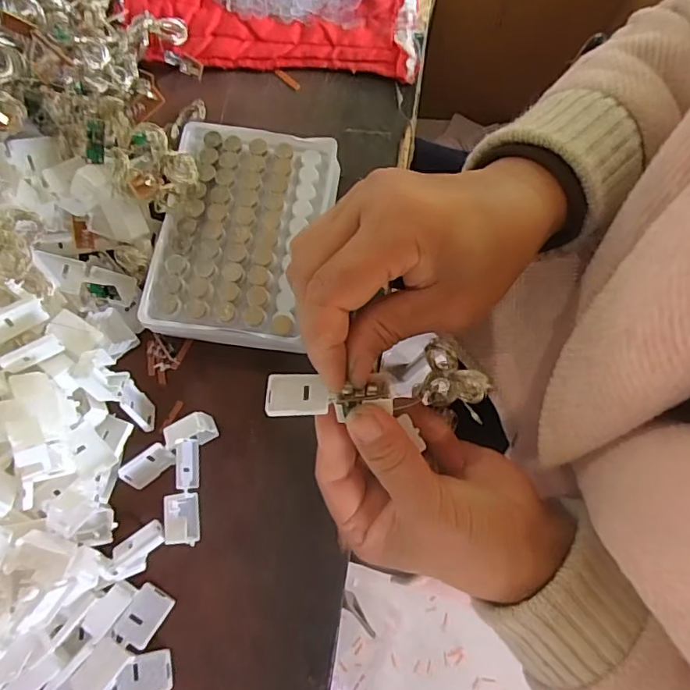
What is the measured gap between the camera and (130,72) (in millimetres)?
348

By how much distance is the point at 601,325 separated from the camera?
20.5 cm

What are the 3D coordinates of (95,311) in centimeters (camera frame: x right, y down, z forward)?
(-14.4, -2.0, 30.2)

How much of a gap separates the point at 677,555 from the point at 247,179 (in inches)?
10.94

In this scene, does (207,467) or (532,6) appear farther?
(532,6)

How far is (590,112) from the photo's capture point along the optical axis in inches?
9.83

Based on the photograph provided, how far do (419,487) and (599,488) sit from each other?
8.2 cm

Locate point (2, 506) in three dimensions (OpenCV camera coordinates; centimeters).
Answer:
(-15.7, 7.4, 24.0)

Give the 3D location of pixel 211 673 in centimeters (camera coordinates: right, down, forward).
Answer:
(-7.0, 17.3, 27.4)

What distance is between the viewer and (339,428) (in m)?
0.230

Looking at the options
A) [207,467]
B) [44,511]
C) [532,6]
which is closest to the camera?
[44,511]

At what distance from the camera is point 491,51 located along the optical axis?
0.924 meters

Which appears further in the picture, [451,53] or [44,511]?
[451,53]

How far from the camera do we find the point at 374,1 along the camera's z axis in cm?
38.0

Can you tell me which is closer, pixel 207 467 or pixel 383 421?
pixel 383 421

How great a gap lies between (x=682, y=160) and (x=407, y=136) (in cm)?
19.1

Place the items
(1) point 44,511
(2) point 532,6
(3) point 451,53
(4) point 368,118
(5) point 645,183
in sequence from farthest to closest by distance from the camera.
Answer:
(3) point 451,53 > (2) point 532,6 > (4) point 368,118 > (1) point 44,511 > (5) point 645,183

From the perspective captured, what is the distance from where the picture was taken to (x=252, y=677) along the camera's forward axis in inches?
10.81

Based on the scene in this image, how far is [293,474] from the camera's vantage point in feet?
1.016

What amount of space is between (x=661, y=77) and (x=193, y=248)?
26.1 centimetres

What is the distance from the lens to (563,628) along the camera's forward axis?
0.231 metres

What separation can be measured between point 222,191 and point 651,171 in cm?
21.9

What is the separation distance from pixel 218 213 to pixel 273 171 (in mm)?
43
